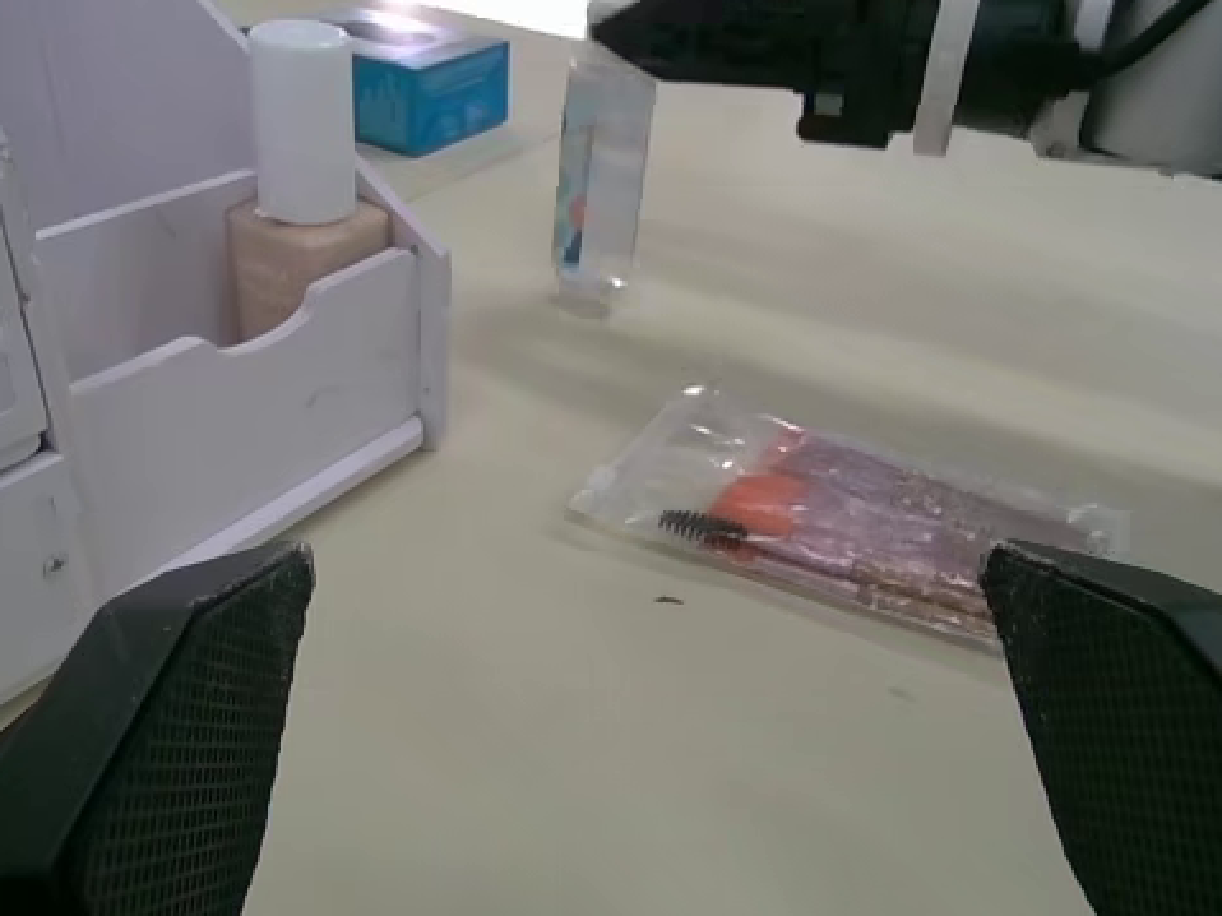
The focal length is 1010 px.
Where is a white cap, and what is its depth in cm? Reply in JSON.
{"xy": [299, 57], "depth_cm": 23.7}
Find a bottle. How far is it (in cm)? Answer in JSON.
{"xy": [307, 228], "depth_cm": 26.2}
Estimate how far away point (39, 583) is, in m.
0.204
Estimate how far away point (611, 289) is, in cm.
37.0
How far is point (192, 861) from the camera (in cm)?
7.1
